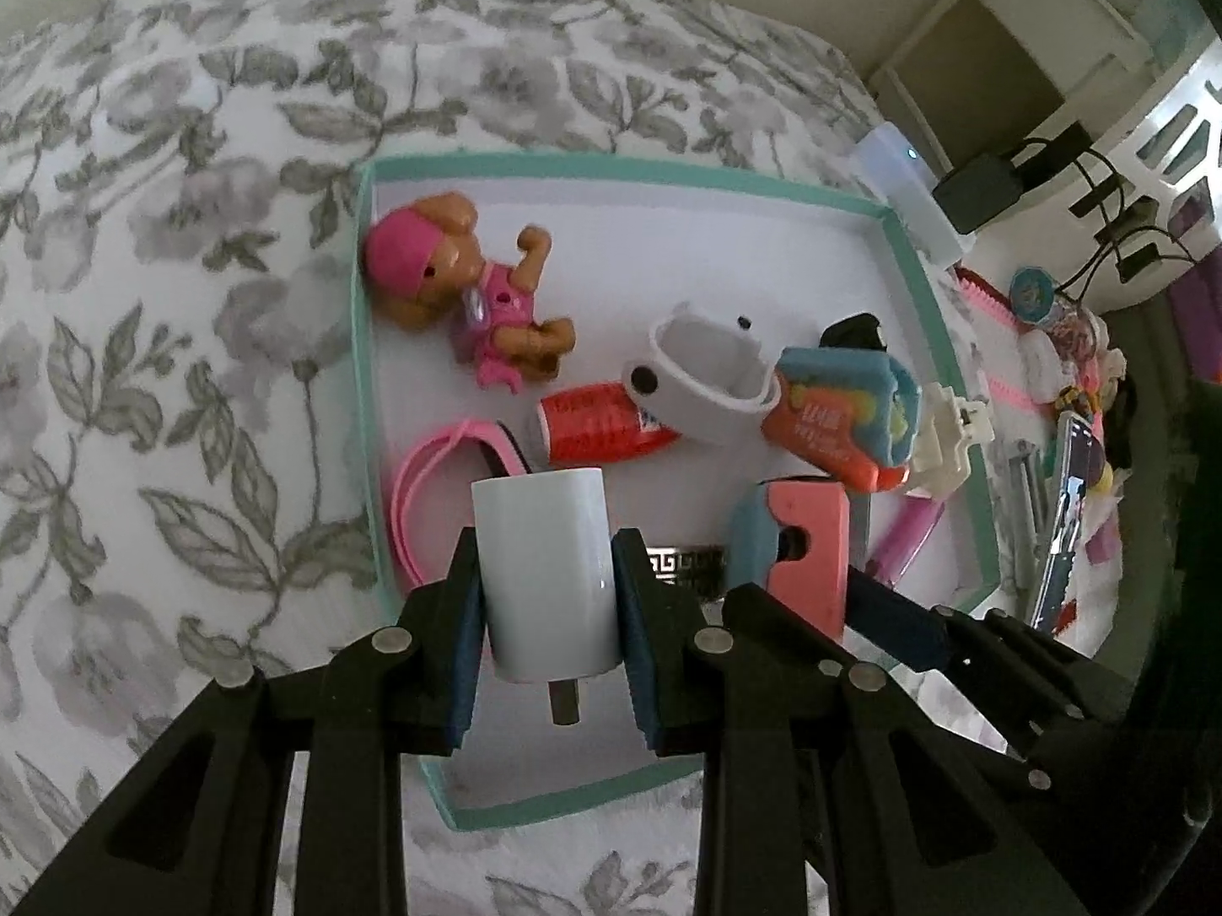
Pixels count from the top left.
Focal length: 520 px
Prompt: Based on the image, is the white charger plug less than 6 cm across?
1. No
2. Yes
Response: 2

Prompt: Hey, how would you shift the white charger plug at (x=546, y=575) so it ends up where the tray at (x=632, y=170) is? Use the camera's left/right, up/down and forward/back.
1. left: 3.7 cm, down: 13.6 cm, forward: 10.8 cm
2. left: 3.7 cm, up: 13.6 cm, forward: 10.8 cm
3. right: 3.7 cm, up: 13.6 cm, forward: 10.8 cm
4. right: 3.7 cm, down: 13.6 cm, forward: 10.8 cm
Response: 3

